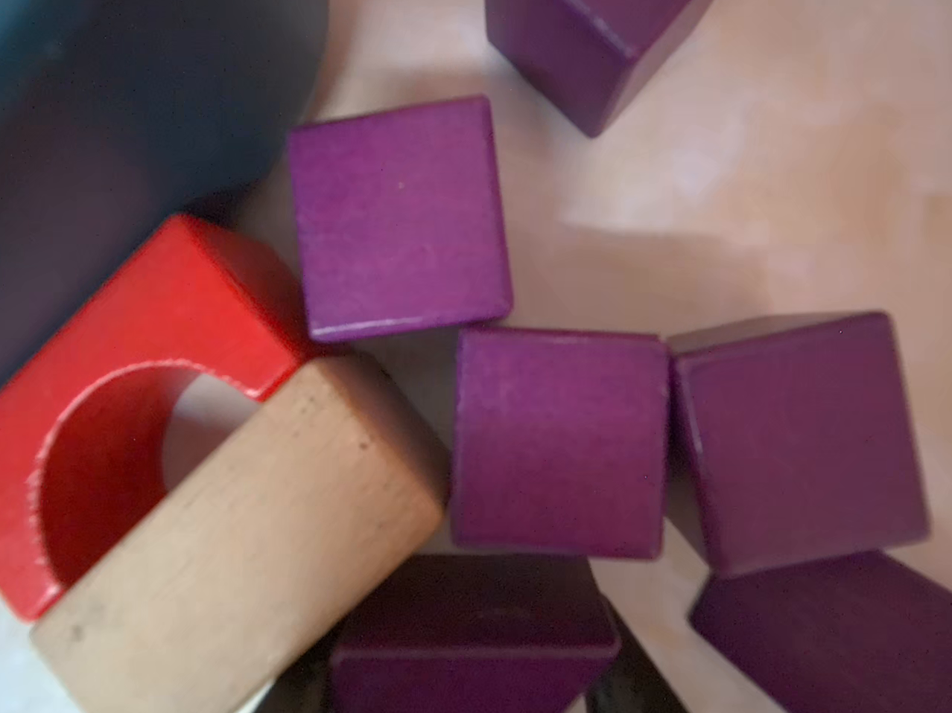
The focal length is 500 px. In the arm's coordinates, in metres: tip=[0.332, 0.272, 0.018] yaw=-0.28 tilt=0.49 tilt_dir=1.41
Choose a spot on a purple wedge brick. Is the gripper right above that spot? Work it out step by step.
Purple wedge brick: at (469, 615)
Where the gripper would land: (464, 627)
Error right in the picture ≈ 0.001 m
Error up in the picture ≈ 0.010 m
Picture right, in the arm's axes = (cos(yaw), sin(yaw)) = (cos(-0.28), sin(-0.28)) = (0.961, -0.276)
Picture up, in the arm's axes = (-sin(yaw), cos(yaw)) = (0.276, 0.961)
Move = error right × picture right + error up × picture up = 0.001 × (0.961, -0.276) + 0.010 × (0.276, 0.961) = (0.004, 0.009) m
Target = tip + move = (0.332, 0.272) + (0.004, 0.009) = (0.336, 0.281) m
Length of the move = √(0.004² + 0.009²) = 0.010 m
Lined up (within 0.02 m)? 0.010 < 0.02, so yes
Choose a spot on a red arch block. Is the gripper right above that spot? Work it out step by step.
Red arch block: at (114, 405)
Where the gripper would land: (464, 627)
Error right in the picture ≈ -0.057 m
Error up in the picture ≈ 0.040 m
Picture right, in the arm's axes = (cos(yaw), sin(yaw)) = (cos(-0.28), sin(-0.28)) = (0.961, -0.276)
Picture up, in the arm's axes = (-sin(yaw), cos(yaw)) = (0.276, 0.961)
Move = error right × picture right + error up × picture up = -0.057 × (0.961, -0.276) + 0.040 × (0.276, 0.961) = (-0.044, 0.054) m
Target = tip + move = (0.332, 0.272) + (-0.044, 0.054) = (0.288, 0.326) m
Length of the move = √((-0.044)² + 0.054²) = 0.070 m
Lined up (within 0.02 m)? 0.070 ≥ 0.02, so no
